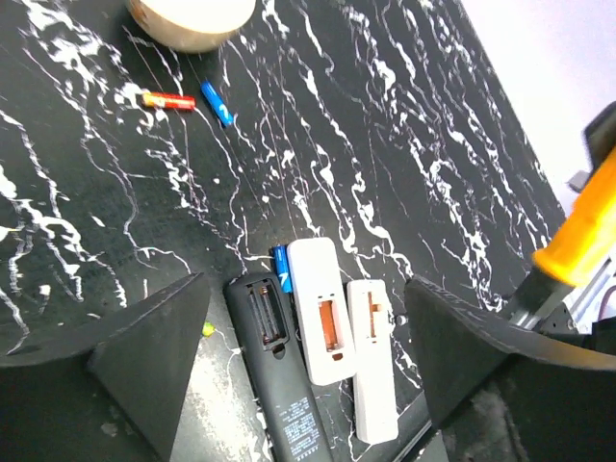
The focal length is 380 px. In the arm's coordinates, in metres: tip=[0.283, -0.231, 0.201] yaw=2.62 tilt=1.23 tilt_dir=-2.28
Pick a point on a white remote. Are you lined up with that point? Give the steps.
White remote: at (322, 308)
Spot straight below the gripper: (197, 319)
Error right in the image ≈ 0.108 m
Error up in the image ≈ 0.016 m
Image right, in the arm's axes = (cos(yaw), sin(yaw)) = (cos(2.62), sin(2.62)) = (-0.867, 0.498)
Image up, in the arm's axes = (-sin(yaw), cos(yaw)) = (-0.498, -0.867)
Move = error right * image right + error up * image up = 0.108 * (-0.867, 0.498) + 0.016 * (-0.498, -0.867) = (-0.102, 0.040) m
Target = tip + move = (0.283, -0.231) + (-0.102, 0.040) = (0.181, -0.191) m
Length of the move = sqrt((-0.102)^2 + 0.040^2) = 0.110 m
Lined up (within 0.02 m)? 0.110 >= 0.02, so no
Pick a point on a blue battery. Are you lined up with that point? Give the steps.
Blue battery: at (281, 267)
Spot straight below the gripper: (197, 319)
Error right in the image ≈ 0.069 m
Error up in the image ≈ 0.051 m
Image right, in the arm's axes = (cos(yaw), sin(yaw)) = (cos(2.62), sin(2.62)) = (-0.867, 0.498)
Image up, in the arm's axes = (-sin(yaw), cos(yaw)) = (-0.498, -0.867)
Move = error right * image right + error up * image up = 0.069 * (-0.867, 0.498) + 0.051 * (-0.498, -0.867) = (-0.085, -0.010) m
Target = tip + move = (0.283, -0.231) + (-0.085, -0.010) = (0.198, -0.241) m
Length of the move = sqrt((-0.085)^2 + (-0.010)^2) = 0.086 m
Lined up (within 0.02 m)? 0.086 >= 0.02, so no
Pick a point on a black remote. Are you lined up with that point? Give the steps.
Black remote: at (279, 375)
Spot straight below the gripper: (197, 319)
Error right in the image ≈ 0.068 m
Error up in the image ≈ -0.042 m
Image right, in the arm's axes = (cos(yaw), sin(yaw)) = (cos(2.62), sin(2.62)) = (-0.867, 0.498)
Image up, in the arm's axes = (-sin(yaw), cos(yaw)) = (-0.498, -0.867)
Move = error right * image right + error up * image up = 0.068 * (-0.867, 0.498) + (-0.042) * (-0.498, -0.867) = (-0.038, 0.070) m
Target = tip + move = (0.283, -0.231) + (-0.038, 0.070) = (0.245, -0.161) m
Length of the move = sqrt((-0.038)^2 + 0.070^2) = 0.080 m
Lined up (within 0.02 m)? 0.080 >= 0.02, so no
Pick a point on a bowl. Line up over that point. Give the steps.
Bowl: at (188, 14)
Spot straight below the gripper: (197, 319)
Error right in the image ≈ -0.049 m
Error up in the image ≈ 0.227 m
Image right, in the arm's axes = (cos(yaw), sin(yaw)) = (cos(2.62), sin(2.62)) = (-0.867, 0.498)
Image up, in the arm's axes = (-sin(yaw), cos(yaw)) = (-0.498, -0.867)
Move = error right * image right + error up * image up = -0.049 * (-0.867, 0.498) + 0.227 * (-0.498, -0.867) = (-0.071, -0.221) m
Target = tip + move = (0.283, -0.231) + (-0.071, -0.221) = (0.212, -0.452) m
Length of the move = sqrt((-0.071)^2 + (-0.221)^2) = 0.232 m
Lined up before moving (within 0.02 m)? 0.232 >= 0.02, so no
